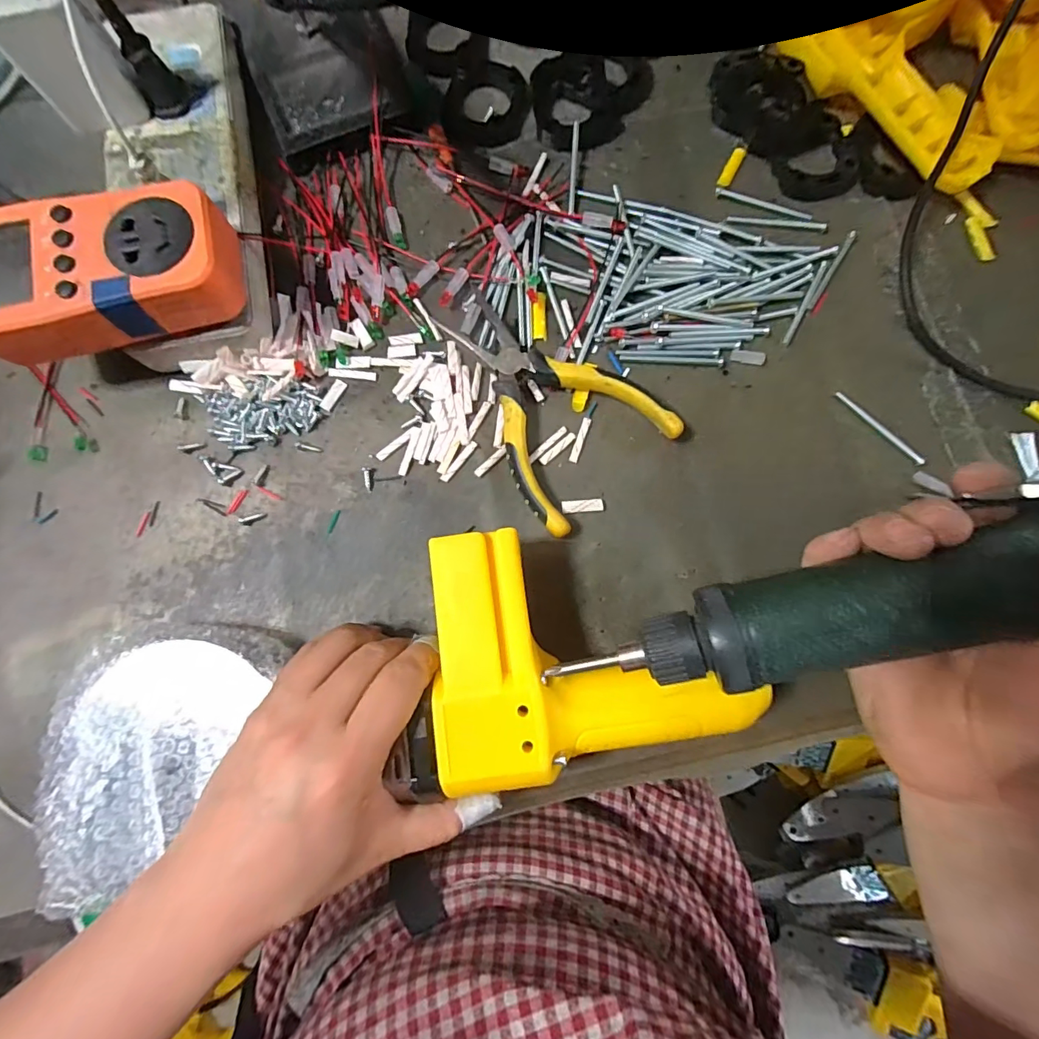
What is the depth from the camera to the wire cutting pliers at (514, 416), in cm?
27.5
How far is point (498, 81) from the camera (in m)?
0.314
